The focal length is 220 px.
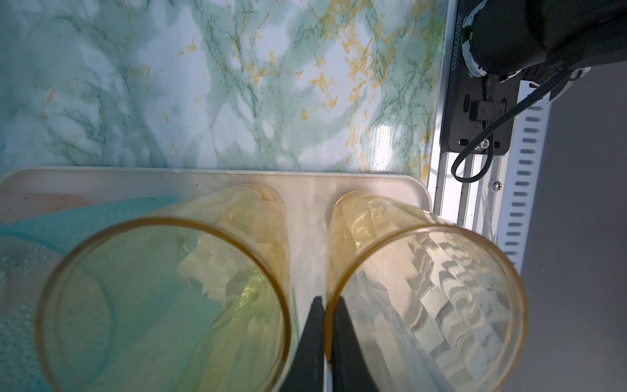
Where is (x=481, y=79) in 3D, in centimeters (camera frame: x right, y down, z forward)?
(14.8, -9.2, 21.2)

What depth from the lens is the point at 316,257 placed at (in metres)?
0.226

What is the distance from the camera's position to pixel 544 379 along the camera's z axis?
28.3 centimetres

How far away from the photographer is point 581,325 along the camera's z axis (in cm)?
27.8

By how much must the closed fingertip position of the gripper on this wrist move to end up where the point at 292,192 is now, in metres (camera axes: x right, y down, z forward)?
(-0.032, -0.042, 0.119)

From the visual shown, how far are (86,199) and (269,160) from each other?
16.2 cm

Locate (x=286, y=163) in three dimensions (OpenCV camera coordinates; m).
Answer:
(-0.039, -0.017, 0.212)

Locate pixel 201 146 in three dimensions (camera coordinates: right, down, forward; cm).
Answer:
(-11.5, -3.0, 20.2)

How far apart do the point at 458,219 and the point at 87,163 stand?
1.191 ft

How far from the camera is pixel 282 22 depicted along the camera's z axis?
0.195 meters

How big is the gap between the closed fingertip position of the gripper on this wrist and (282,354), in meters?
0.024

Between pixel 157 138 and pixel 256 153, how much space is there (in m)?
0.087

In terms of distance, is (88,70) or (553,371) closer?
(88,70)

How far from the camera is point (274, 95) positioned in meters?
0.203

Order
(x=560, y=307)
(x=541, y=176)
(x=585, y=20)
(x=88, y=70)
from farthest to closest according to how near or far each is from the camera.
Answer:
(x=560, y=307) > (x=541, y=176) > (x=88, y=70) > (x=585, y=20)

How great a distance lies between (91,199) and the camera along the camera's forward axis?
194 millimetres

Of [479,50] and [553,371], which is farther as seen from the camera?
[553,371]

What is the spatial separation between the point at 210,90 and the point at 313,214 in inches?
5.59

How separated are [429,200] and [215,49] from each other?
0.795 feet

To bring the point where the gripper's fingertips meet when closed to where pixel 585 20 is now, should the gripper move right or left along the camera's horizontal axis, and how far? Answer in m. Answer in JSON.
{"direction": "right", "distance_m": 0.137}

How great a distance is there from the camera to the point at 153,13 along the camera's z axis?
0.184 m

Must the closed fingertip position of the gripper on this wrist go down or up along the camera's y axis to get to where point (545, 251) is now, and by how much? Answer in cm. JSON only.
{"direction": "down", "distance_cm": 2.7}

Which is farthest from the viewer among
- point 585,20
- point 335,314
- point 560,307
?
point 560,307

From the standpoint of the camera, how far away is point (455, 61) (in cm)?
21.3

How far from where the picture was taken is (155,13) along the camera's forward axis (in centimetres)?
18.4

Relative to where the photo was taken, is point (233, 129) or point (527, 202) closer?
point (233, 129)

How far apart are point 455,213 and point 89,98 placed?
0.361 m
